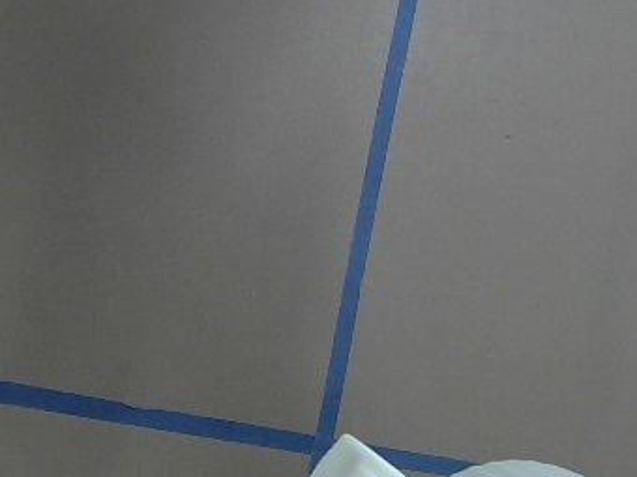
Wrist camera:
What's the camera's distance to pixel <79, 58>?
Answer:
Looks like 41.8 cm.
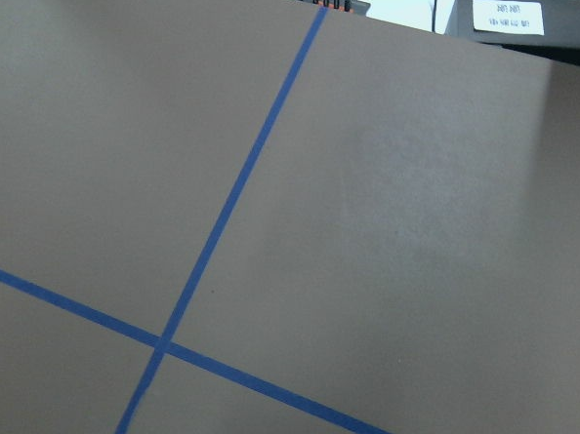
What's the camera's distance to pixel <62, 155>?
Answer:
Looks like 46.7 cm.
